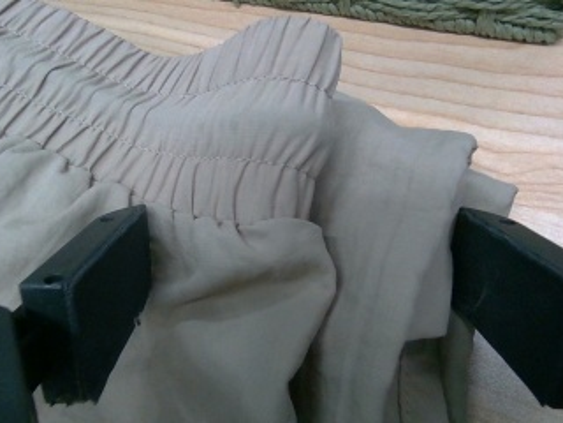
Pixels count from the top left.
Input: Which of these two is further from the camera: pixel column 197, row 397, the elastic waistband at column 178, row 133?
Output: elastic waistband at column 178, row 133
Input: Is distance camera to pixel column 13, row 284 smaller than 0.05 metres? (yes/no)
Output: no
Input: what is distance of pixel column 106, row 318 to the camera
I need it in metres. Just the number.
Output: 0.070
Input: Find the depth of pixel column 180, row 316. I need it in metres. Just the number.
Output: 0.085
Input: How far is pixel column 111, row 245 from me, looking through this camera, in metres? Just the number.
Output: 0.073
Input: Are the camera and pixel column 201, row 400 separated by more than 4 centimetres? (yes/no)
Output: yes
